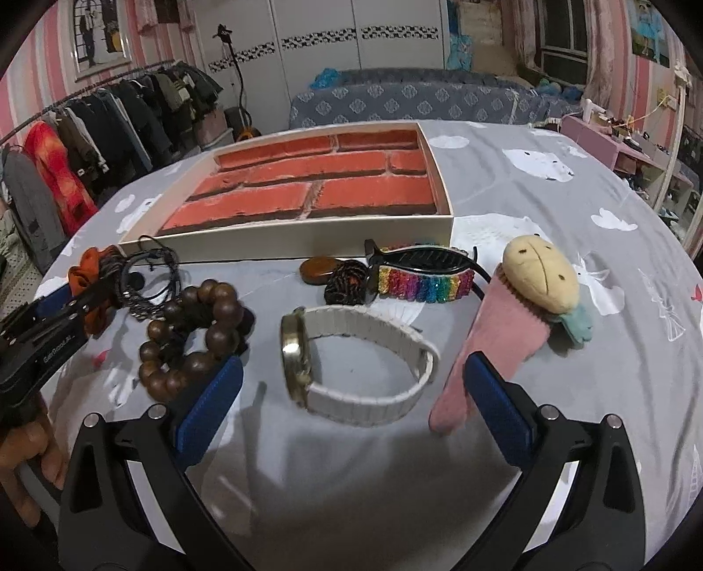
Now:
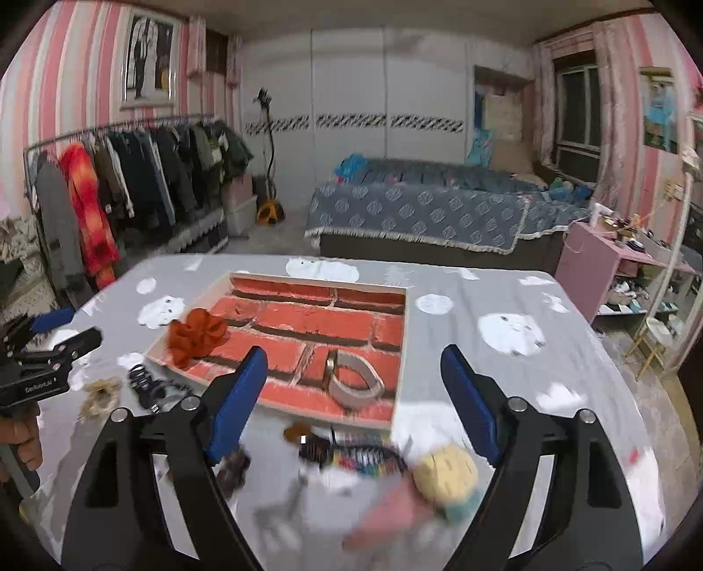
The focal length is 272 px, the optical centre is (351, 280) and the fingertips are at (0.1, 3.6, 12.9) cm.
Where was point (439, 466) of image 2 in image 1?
[538, 248]
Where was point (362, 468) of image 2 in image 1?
[426, 286]
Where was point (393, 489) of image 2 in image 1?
[478, 307]
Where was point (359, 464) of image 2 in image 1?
[421, 279]
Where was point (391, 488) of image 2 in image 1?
[474, 309]
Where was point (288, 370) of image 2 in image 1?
[295, 208]
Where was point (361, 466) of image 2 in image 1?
[424, 282]
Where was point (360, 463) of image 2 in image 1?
[422, 275]
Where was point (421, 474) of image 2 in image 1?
[517, 257]
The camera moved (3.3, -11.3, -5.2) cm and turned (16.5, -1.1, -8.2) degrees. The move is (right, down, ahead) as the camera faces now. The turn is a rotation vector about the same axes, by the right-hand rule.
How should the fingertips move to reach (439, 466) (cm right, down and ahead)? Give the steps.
In image 1: (538, 248)
Lens distortion: too large to triangulate
Depth by eye ≈ 16.8 cm
Right of the camera ≈ 6.9 cm
Down from the camera ≈ 14.6 cm
Offset = (right, down, depth) - fingertips = (6.9, 14.6, 16.8) - (0.1, 3.6, 12.9) = (6.8, 11.0, 3.9) cm
Between the fingers? no
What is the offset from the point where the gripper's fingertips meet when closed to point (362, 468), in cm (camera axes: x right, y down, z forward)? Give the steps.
In image 1: (426, 286)
Lens distortion: too large to triangulate
Depth by eye ≈ 19.5 cm
Right of the camera ≈ 1.0 cm
Down from the camera ≈ 16.5 cm
Offset = (right, down, depth) - fingertips = (1.0, 16.5, 19.5) - (0.1, 3.6, 12.9) = (0.9, 12.9, 6.6) cm
Between the fingers? no
